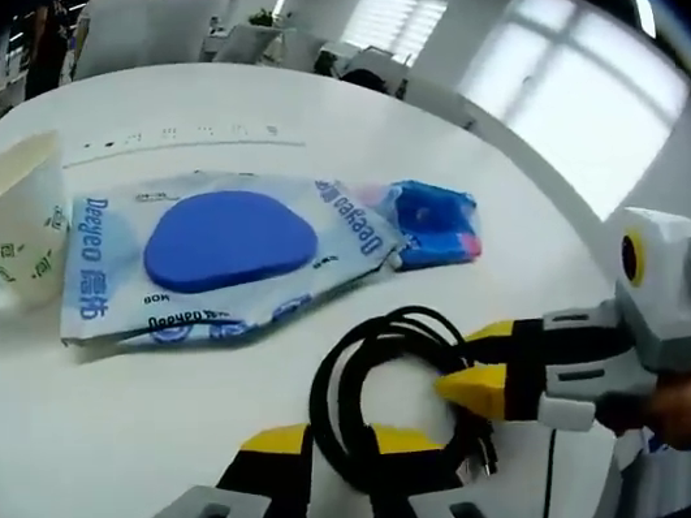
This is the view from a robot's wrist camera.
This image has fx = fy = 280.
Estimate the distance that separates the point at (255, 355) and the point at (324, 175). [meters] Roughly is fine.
0.21 meters.
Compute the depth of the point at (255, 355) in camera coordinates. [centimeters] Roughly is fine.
14 centimeters.
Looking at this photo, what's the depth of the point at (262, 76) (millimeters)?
544 millimeters.
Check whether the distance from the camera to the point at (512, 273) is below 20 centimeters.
No.
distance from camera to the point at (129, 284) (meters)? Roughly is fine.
0.12 meters.
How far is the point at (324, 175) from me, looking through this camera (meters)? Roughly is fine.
0.29 meters.
